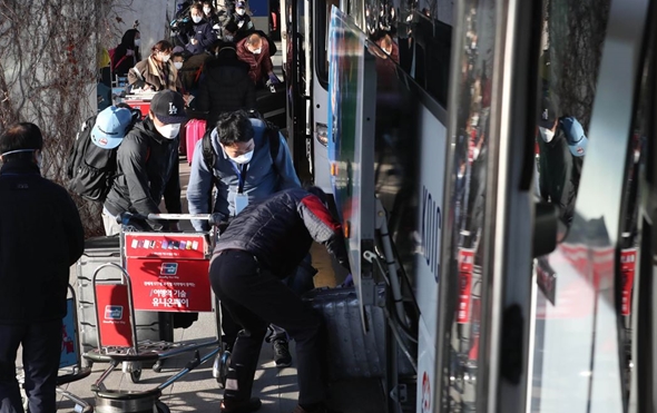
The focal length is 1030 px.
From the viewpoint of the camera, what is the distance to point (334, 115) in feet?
21.9

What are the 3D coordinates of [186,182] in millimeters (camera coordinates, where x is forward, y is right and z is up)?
(12542, -1724, 297)

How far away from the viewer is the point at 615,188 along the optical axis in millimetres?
1850

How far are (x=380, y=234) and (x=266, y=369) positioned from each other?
8.51 ft

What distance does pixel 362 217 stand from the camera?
396 centimetres

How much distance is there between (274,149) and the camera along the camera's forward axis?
670 cm

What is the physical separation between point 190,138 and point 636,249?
378 inches

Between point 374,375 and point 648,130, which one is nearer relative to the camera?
point 648,130

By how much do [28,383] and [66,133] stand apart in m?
4.71

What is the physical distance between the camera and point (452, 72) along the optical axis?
193cm

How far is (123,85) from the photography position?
16.8m

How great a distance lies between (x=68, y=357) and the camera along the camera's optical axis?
5.50 m

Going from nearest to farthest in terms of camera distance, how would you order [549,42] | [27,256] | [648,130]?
1. [648,130]
2. [549,42]
3. [27,256]

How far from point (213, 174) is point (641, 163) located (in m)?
5.13

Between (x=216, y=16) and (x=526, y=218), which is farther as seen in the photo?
(x=216, y=16)

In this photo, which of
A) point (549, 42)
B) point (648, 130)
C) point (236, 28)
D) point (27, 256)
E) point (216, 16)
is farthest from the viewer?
point (216, 16)

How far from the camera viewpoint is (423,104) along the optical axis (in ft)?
11.9

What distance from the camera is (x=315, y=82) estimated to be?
10260mm

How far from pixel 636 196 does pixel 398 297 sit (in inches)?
103

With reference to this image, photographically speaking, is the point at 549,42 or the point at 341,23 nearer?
the point at 549,42

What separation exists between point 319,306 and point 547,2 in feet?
12.5

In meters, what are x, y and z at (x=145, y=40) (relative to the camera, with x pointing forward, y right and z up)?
(15.22, -2.70, 2.45)

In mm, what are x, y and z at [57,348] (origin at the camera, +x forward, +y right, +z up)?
(4995, -1312, -690)
